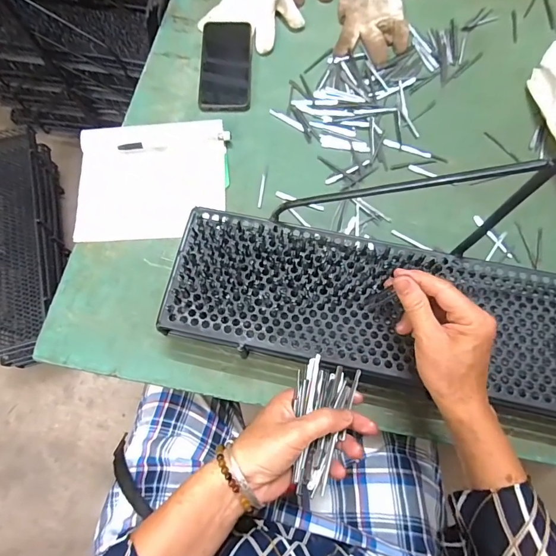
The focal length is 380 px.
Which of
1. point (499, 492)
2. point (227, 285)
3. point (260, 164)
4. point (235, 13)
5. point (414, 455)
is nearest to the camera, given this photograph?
point (499, 492)

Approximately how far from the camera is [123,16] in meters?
0.988

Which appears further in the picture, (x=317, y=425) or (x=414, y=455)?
(x=414, y=455)

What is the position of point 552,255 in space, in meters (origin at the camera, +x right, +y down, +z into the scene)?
(0.355, -0.029, 0.487)

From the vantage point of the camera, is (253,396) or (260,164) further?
(260,164)

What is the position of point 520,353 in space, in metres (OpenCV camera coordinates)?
(0.242, 0.076, 0.377)

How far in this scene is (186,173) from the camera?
0.526 m

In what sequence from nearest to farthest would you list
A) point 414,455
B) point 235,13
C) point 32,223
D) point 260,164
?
point 414,455 → point 260,164 → point 235,13 → point 32,223

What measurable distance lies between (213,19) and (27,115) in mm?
938

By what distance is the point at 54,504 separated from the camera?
958 millimetres

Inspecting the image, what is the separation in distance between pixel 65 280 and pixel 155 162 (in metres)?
0.198

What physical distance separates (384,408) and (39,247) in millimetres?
899

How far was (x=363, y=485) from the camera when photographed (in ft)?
1.413

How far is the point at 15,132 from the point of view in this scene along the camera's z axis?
1066mm

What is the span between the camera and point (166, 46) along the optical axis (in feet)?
1.971

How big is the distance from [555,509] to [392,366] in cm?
98.7

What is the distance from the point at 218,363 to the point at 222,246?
138 mm

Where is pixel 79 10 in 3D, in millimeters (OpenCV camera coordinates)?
(-536, -722, 1017)

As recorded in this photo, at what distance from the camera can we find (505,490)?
285 mm

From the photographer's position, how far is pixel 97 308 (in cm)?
46.7

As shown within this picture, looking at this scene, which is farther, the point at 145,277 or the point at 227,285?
the point at 145,277

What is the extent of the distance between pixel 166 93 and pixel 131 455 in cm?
51.0

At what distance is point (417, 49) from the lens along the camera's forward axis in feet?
1.955
